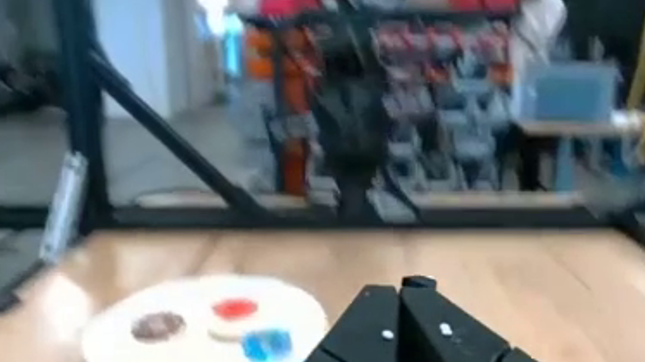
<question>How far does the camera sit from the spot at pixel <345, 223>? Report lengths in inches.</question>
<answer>30.1 inches</answer>
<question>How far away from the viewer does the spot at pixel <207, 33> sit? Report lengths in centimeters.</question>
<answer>465.6 centimeters</answer>
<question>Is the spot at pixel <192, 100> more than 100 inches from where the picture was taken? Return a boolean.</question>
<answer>True</answer>
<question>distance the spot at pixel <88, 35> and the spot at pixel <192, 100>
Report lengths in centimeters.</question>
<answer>406.2 centimeters</answer>
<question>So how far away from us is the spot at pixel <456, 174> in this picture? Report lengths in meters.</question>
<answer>2.255 meters</answer>
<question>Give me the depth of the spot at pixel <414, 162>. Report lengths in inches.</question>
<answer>89.3 inches</answer>
